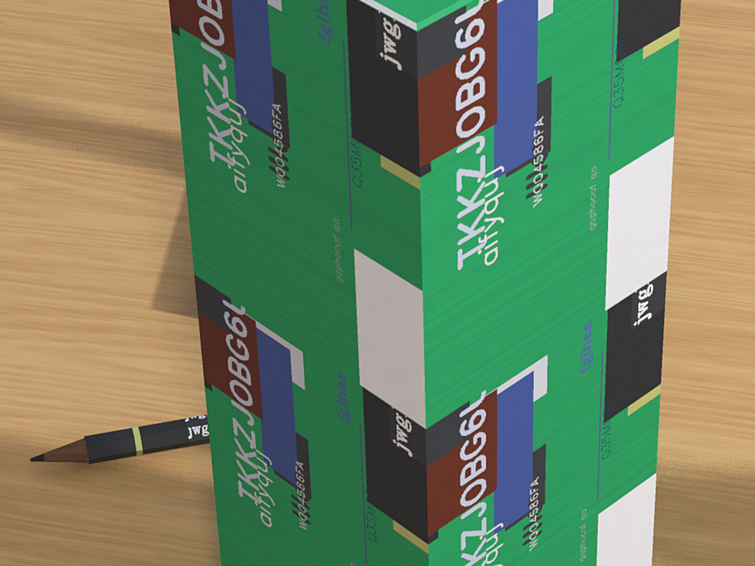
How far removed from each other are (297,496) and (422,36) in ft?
0.479

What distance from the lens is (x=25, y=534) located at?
0.680 m

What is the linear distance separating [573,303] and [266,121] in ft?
0.255

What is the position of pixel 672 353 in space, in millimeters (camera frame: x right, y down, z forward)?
(84, 20, 731)

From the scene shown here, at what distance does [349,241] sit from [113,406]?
22.8 cm

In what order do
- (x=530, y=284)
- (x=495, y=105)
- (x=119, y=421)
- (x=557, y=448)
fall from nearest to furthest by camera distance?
(x=495, y=105), (x=530, y=284), (x=557, y=448), (x=119, y=421)

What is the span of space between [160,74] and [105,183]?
0.063 meters

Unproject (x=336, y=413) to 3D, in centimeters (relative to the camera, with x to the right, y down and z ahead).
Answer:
(-0.9, 2.8, 54.1)

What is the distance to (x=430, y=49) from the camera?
463 millimetres

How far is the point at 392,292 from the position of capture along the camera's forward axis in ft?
1.651

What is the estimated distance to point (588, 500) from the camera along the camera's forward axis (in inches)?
22.68

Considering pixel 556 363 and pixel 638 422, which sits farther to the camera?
pixel 638 422

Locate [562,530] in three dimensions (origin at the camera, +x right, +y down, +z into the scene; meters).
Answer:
(0.042, 0.056, 0.574)

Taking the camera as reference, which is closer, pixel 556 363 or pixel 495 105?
pixel 495 105

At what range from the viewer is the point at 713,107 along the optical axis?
828 millimetres

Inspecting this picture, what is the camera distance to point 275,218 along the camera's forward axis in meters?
0.524

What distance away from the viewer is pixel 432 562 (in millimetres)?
541

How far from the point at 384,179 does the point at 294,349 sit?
0.220 feet

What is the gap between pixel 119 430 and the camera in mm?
700

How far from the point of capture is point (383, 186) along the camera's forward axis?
1.603 ft

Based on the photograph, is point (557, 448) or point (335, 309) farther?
point (557, 448)

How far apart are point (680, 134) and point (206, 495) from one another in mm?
218

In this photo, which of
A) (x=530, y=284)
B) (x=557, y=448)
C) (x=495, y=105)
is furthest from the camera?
(x=557, y=448)
